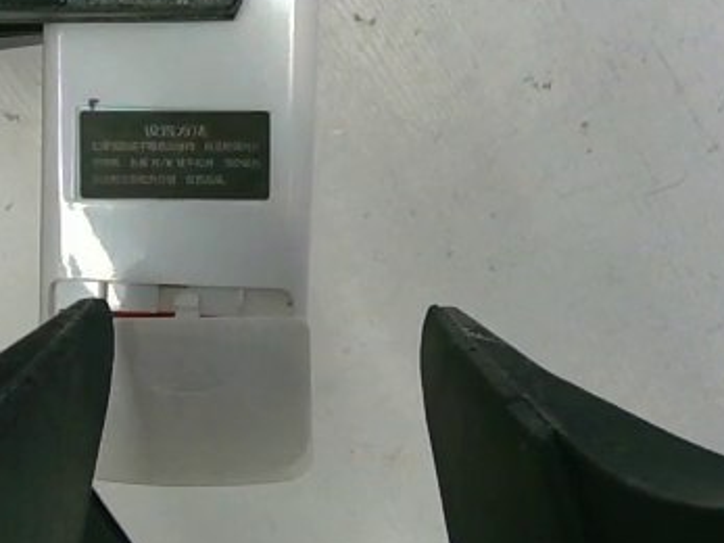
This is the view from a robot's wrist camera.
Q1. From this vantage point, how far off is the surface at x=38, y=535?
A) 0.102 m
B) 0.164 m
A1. A

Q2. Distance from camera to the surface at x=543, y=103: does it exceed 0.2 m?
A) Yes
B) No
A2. A

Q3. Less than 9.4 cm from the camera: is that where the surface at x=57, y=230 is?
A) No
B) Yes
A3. A

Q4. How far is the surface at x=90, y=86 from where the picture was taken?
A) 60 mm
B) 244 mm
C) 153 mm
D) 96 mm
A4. C

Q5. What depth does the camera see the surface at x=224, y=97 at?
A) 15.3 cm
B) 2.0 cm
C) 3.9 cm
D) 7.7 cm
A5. A

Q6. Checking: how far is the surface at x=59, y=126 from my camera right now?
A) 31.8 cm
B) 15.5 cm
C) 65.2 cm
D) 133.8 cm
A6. B

